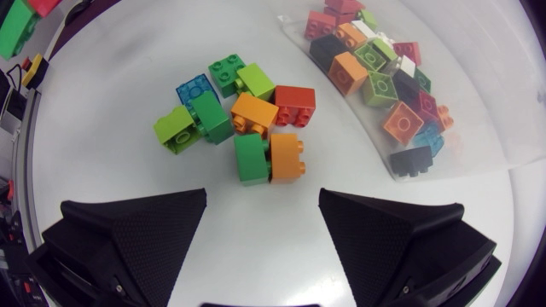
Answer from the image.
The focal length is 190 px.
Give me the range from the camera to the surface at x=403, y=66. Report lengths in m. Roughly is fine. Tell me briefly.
0.09 m or so.

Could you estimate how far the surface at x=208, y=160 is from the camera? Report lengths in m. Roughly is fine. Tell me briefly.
Around 0.16 m.

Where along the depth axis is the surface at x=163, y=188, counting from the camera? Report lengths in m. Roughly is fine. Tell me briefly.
Approximately 0.15 m.

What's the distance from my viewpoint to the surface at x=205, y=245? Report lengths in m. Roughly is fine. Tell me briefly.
About 0.14 m from the camera.

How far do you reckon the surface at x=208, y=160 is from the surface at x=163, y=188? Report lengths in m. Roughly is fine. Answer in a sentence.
It's about 0.05 m.

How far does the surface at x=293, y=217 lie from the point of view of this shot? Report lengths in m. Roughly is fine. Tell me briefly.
Maybe 0.15 m.

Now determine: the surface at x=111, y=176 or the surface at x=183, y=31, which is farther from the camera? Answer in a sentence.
The surface at x=183, y=31 is the farther one.

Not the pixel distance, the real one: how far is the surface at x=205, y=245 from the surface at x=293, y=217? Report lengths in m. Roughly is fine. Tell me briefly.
Best guess: 0.08 m.

